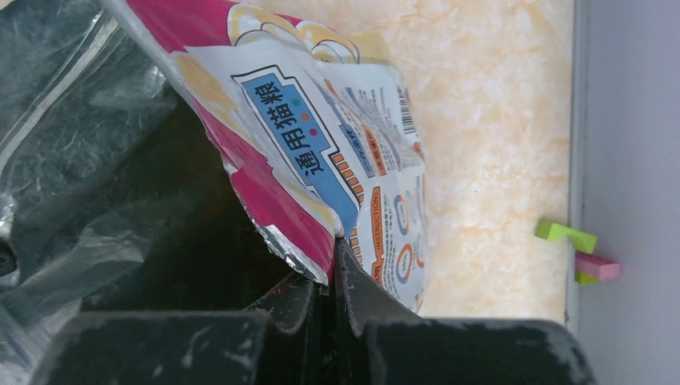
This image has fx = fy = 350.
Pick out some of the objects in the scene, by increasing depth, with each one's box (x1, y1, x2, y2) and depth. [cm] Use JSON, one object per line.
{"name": "black plastic bag", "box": [0, 0, 241, 384], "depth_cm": 19.9}
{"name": "green block", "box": [535, 220, 597, 254], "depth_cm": 47.2}
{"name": "pink block", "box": [575, 252, 621, 280], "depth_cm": 49.1}
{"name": "green block", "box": [576, 271, 599, 285], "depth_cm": 52.3}

